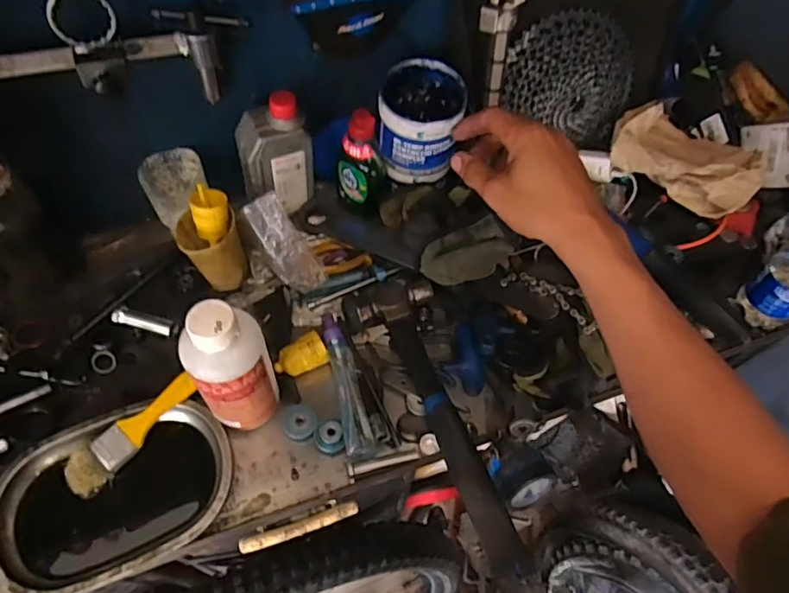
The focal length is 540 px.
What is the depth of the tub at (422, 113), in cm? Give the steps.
Opposite edges: (422, 57), (422, 183)
Real span ≈ 15.4 cm
Apparent span = 183 − 57 = 126 px
Distance = focal length × real span ÷ apparent span = 540 × 15.4 ÷ 126 = 66.0 cm
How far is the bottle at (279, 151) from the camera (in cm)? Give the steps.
Opposite edges: (270, 94), (294, 212)
Real span ≈ 14.5 cm
Apparent span = √((294 − 270)² + (212 − 94)²) = 120 px
Distance = focal length × real span ÷ apparent span = 540 × 14.5 ÷ 120 = 65.2 cm
